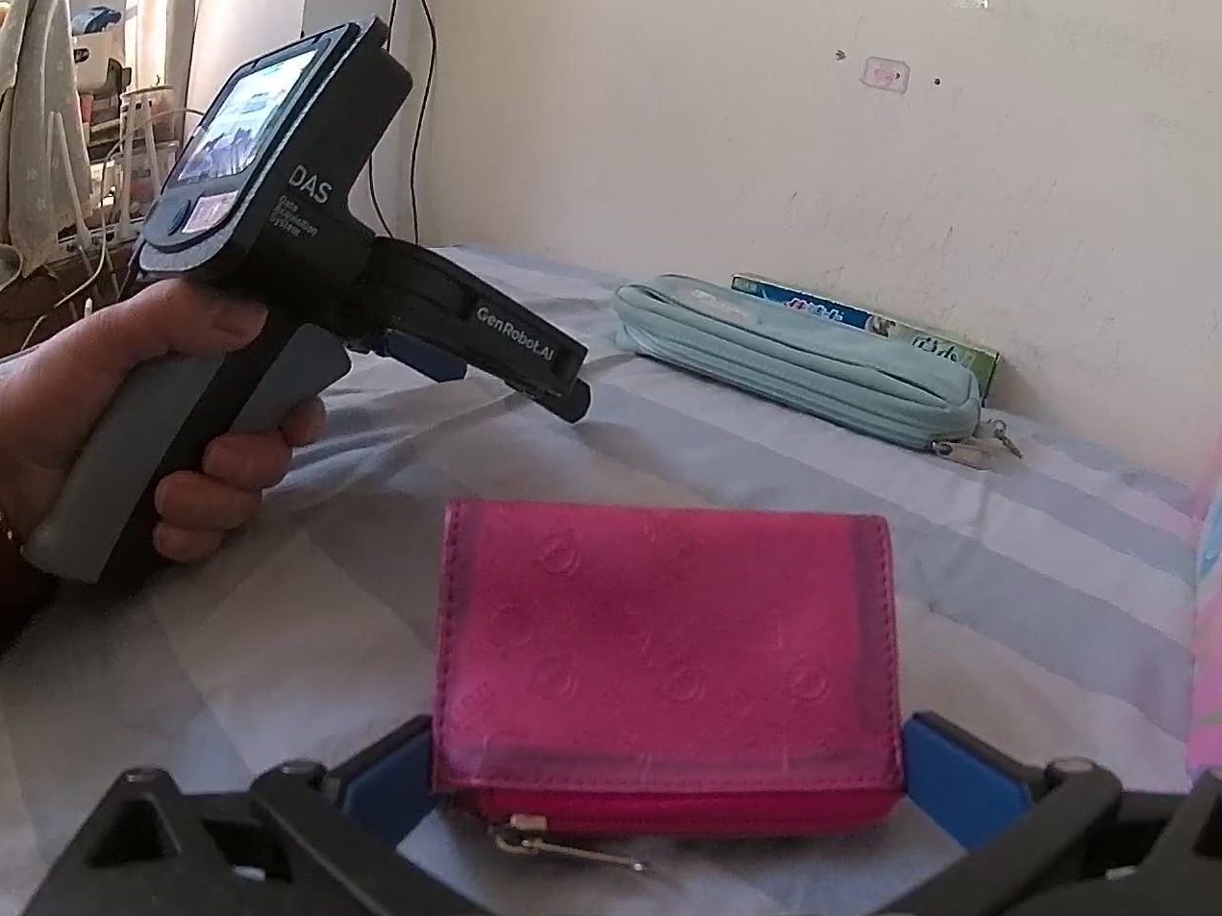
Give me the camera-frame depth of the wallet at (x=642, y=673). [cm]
12.2 cm.
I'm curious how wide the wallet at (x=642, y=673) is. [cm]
5.9 cm.
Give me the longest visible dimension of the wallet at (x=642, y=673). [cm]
8.2 cm.
